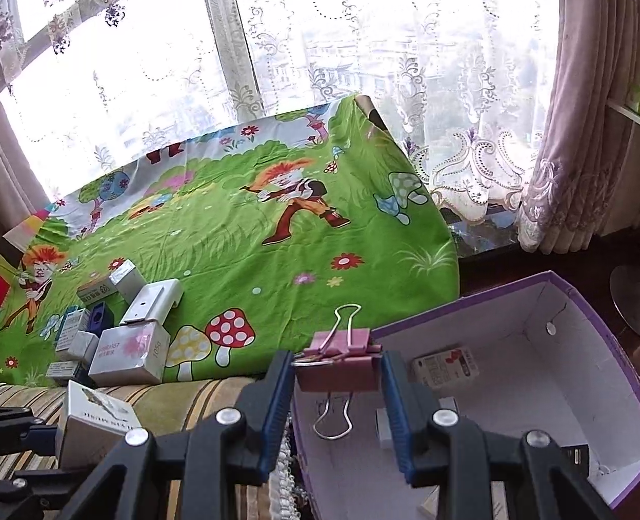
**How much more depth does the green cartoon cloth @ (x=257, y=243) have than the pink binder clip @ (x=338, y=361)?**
The camera's distance to the green cartoon cloth @ (x=257, y=243) is greater than its distance to the pink binder clip @ (x=338, y=361) by 29.8 cm.

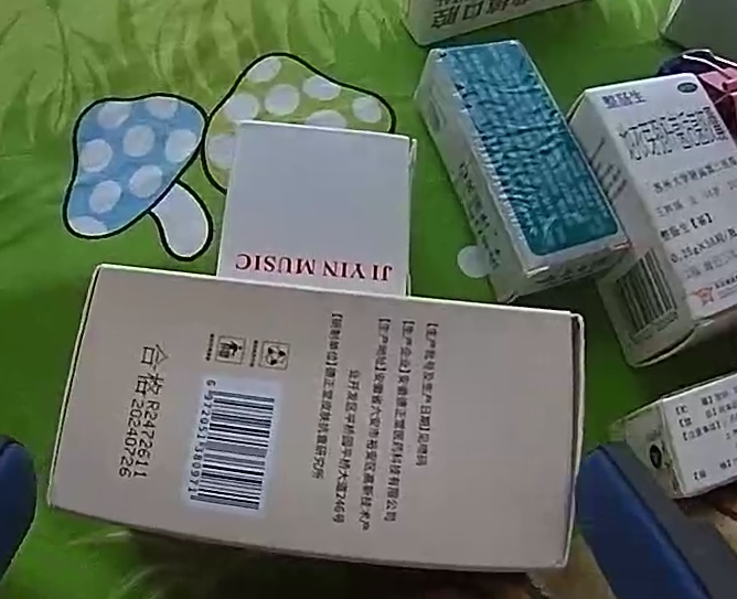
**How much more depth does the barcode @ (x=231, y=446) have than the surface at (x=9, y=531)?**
The camera's distance to the barcode @ (x=231, y=446) is greater than its distance to the surface at (x=9, y=531) by 2.3 cm.

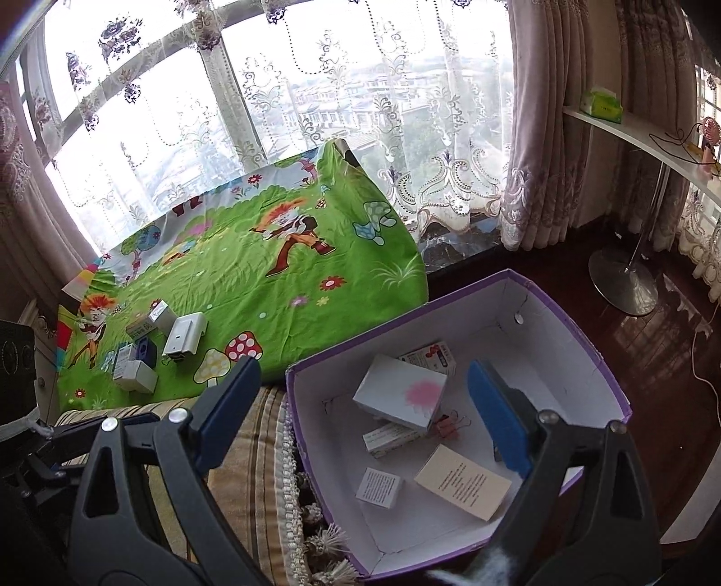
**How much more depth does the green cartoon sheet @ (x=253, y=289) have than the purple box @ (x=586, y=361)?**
The camera's distance to the green cartoon sheet @ (x=253, y=289) is greater than its distance to the purple box @ (x=586, y=361) by 18.9 cm.

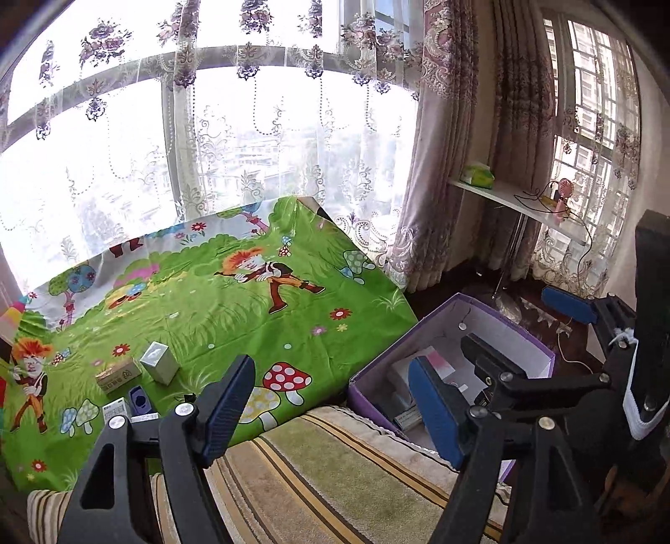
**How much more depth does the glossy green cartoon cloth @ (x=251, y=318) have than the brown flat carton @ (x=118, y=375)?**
The camera's distance to the glossy green cartoon cloth @ (x=251, y=318) is greater than its distance to the brown flat carton @ (x=118, y=375) by 14.6 cm.

